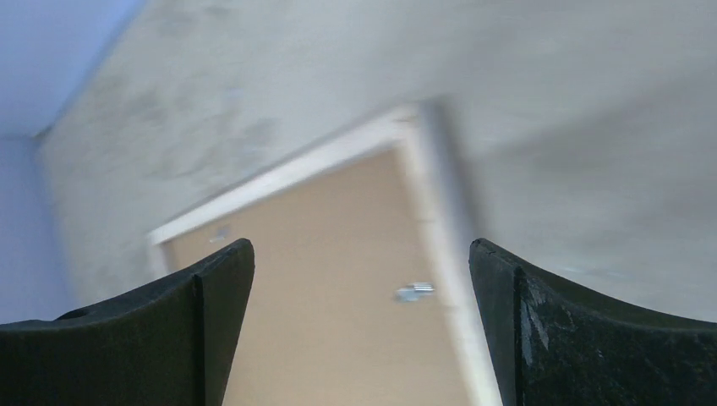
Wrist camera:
- What depth would a depth sensor at the camera report for the spot at pixel x=648, y=286?
- 15.7 centimeters
- Report the depth value at the spot at pixel x=140, y=183.
- 41.9 centimeters
- What's the distance to the spot at pixel x=426, y=68 from the camera position?
- 20.3 centimeters
- Can you tell how far the spot at pixel x=260, y=266 is from the camera?
- 31.0 centimeters
- Now determine: the spot at pixel x=309, y=65 or the spot at pixel x=151, y=55, which is farther from the camera?
- the spot at pixel x=151, y=55
